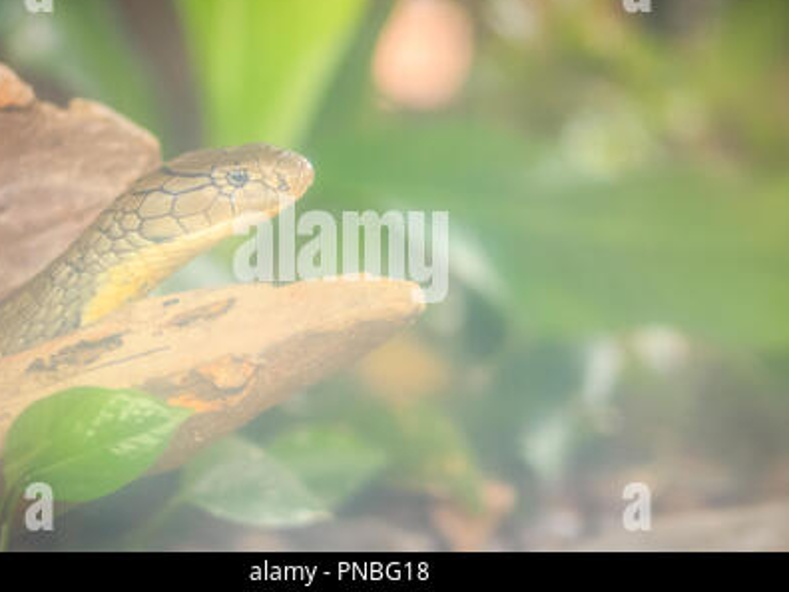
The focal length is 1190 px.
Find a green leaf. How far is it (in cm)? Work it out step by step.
Pixel: (88, 441)
Endpoints: (4, 461), (188, 415)
Span in the image = sqrt((188 - 4)^2 + (461 - 415)^2) = 190 px
Physical span ≈ 6.5 cm
Depth = focal length * physical span / span in the image = 1190 * 6.5 / 190 = 40.7 cm
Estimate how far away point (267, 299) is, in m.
0.421
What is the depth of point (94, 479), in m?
0.414
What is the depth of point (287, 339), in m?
0.420
